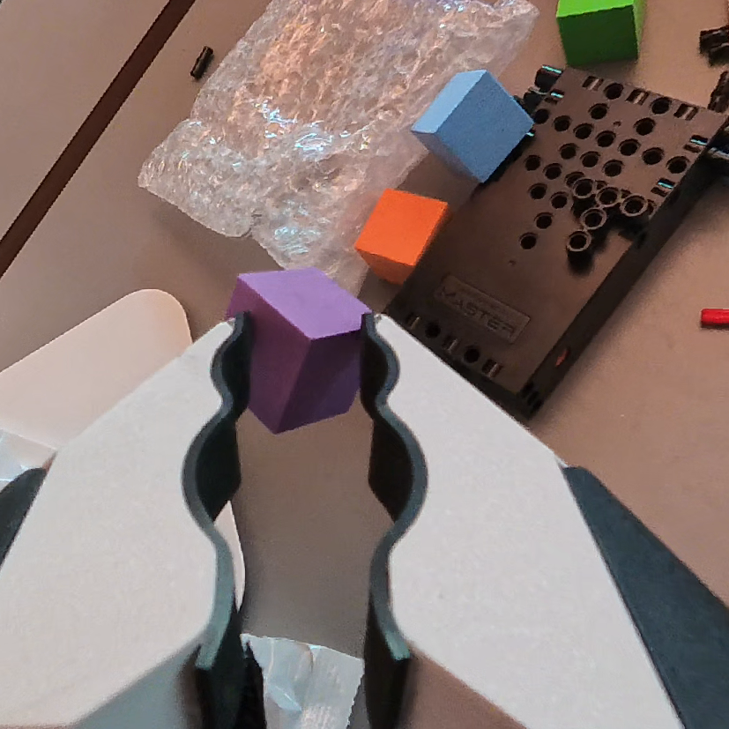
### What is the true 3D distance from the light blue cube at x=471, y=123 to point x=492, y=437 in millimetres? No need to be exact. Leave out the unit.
163

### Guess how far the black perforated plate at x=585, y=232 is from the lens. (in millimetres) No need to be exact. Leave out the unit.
221

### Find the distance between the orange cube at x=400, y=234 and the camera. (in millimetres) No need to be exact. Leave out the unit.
253

